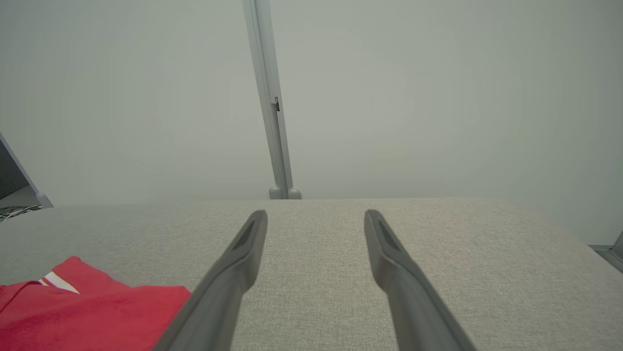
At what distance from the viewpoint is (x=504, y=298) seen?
0.748 ft

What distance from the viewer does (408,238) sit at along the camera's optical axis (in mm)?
313

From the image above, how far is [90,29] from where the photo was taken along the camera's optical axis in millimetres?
605

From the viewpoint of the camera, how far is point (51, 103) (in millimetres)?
725

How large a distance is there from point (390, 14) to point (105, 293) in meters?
0.660

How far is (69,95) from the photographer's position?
706 millimetres

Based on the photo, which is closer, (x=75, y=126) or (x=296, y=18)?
(x=296, y=18)

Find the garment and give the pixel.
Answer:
[88, 317]

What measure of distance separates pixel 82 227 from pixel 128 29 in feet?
1.729

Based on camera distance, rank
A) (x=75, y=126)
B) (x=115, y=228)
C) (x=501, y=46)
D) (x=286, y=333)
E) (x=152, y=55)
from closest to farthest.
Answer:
(x=286, y=333)
(x=115, y=228)
(x=501, y=46)
(x=152, y=55)
(x=75, y=126)

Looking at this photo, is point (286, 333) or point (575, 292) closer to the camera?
point (286, 333)

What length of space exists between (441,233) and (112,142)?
962 mm

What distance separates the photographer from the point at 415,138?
617 millimetres

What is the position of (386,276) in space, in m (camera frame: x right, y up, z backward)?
(0.025, -0.027, -0.081)

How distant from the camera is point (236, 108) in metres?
0.662

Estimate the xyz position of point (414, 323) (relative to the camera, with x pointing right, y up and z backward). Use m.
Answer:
(0.026, -0.033, -0.060)

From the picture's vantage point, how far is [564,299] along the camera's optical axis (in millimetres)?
222

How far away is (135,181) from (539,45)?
118.5 centimetres
